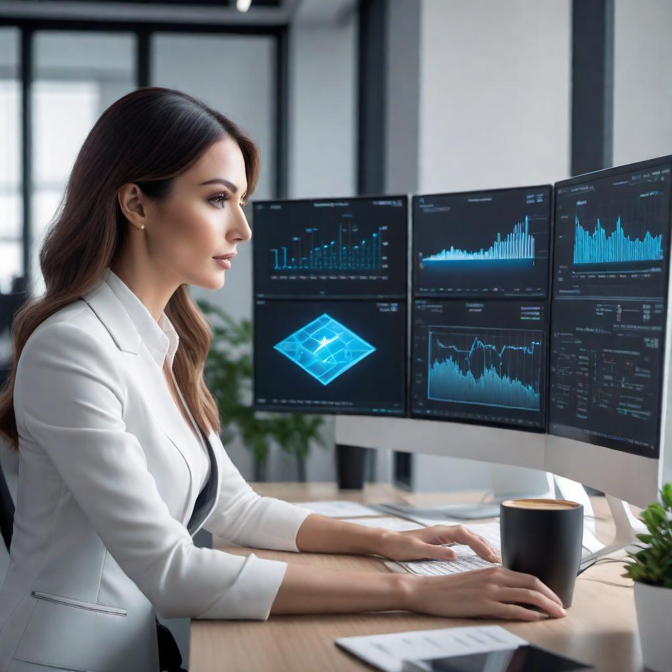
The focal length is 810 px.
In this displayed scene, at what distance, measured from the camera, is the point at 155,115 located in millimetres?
1229

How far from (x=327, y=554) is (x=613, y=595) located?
1.51ft

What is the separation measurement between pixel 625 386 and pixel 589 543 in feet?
1.20

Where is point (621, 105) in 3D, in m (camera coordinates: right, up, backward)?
(0.72, 0.58, -2.04)

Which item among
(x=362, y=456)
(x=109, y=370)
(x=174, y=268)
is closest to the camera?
(x=109, y=370)

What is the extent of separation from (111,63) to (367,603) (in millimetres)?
4145

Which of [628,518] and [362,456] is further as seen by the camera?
[362,456]

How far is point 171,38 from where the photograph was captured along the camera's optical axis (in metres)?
4.54

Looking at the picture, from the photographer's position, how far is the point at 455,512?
1.61 m

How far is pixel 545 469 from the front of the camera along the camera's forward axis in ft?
4.61

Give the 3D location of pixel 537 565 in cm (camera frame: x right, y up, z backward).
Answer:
(26, -29, -103)

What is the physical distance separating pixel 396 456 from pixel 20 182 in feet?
8.73

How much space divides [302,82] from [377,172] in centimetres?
92

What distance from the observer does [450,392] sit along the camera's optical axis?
1594 millimetres

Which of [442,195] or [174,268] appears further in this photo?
[442,195]

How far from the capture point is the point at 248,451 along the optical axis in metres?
4.49

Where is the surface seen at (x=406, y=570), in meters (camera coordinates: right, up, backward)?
(0.11, -0.35, -1.21)

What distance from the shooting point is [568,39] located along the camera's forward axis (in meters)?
2.82

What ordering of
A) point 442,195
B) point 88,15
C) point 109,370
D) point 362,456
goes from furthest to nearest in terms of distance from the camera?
point 88,15
point 362,456
point 442,195
point 109,370

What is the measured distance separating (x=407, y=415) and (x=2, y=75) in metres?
3.77

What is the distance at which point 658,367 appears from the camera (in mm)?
1072

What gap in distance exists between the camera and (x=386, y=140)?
3.46 meters
